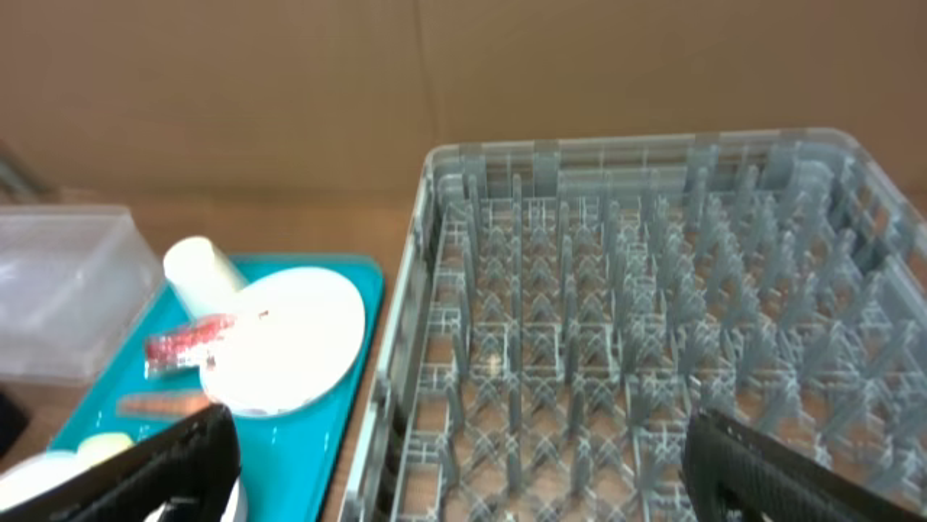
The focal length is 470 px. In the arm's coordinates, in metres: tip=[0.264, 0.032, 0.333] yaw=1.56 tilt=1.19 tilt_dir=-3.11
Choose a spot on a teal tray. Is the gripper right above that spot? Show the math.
Teal tray: pixel (291, 442)
Going straight down, the gripper lands: below the image
Error right in the image ≈ -0.203 m
Error up in the image ≈ 0.145 m
Image right, in the arm's axes = (cos(yaw), sin(yaw)) = (cos(1.56), sin(1.56)) = (0.011, 1.000)
Image up, in the arm's axes = (-sin(yaw), cos(yaw)) = (-1.000, 0.011)
Move = error right × image right + error up × image up = -0.203 × (0.011, 1.000) + 0.145 × (-1.000, 0.011) = (-0.147, -0.201) m
Goal = tip + move = (0.264, 0.032) + (-0.147, -0.201) = (0.117, -0.169) m
Length of the move = √((-0.147)² + (-0.201)²) = 0.249 m
Lined up (within 0.02 m)? 0.249 ≥ 0.02, so no
